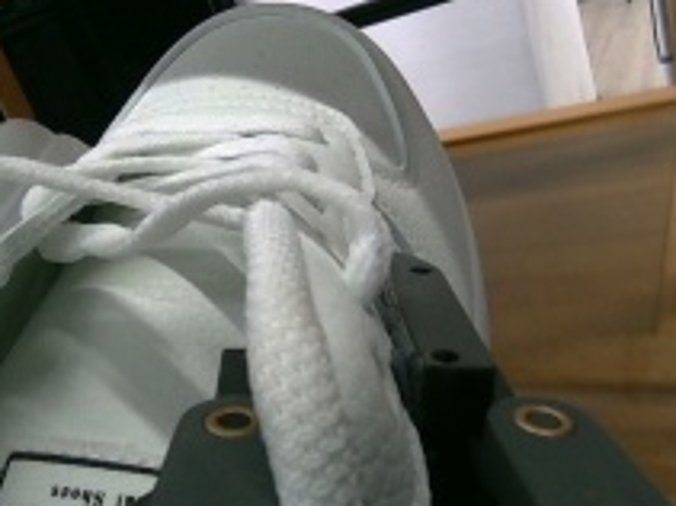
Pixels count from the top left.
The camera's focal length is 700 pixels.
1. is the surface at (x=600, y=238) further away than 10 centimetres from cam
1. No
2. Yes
2
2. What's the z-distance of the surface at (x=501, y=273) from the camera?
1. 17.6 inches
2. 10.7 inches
2
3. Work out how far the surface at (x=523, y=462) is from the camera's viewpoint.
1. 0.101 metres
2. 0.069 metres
2
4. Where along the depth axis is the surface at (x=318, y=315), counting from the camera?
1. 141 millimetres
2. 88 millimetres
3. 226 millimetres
2
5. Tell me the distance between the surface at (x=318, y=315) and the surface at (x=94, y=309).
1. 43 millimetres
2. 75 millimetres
2
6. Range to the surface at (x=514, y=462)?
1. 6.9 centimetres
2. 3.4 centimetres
1
